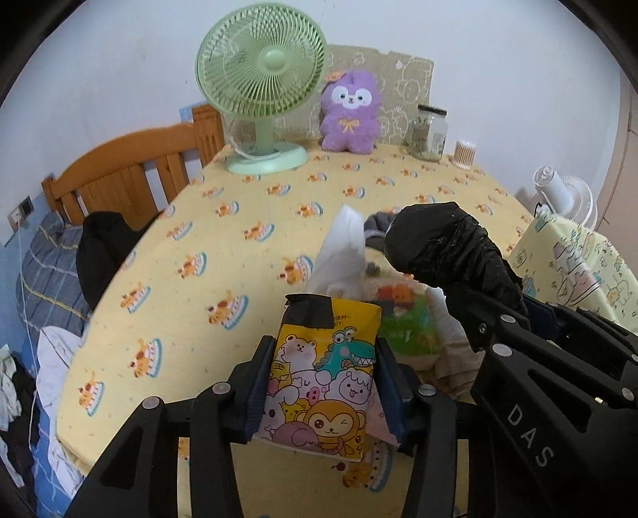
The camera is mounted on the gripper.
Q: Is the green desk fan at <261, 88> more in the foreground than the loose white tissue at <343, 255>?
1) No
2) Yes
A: 1) No
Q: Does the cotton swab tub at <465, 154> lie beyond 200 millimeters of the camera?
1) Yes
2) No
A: 1) Yes
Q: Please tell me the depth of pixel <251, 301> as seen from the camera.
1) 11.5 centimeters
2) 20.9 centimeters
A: 2) 20.9 centimeters
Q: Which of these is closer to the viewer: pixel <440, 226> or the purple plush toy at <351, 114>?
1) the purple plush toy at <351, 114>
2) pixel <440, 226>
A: 2) pixel <440, 226>
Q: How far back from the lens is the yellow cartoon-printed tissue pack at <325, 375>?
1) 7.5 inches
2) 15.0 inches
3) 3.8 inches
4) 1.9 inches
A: 3) 3.8 inches
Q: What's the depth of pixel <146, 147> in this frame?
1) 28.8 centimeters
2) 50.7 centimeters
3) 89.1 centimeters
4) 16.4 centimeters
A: 2) 50.7 centimeters
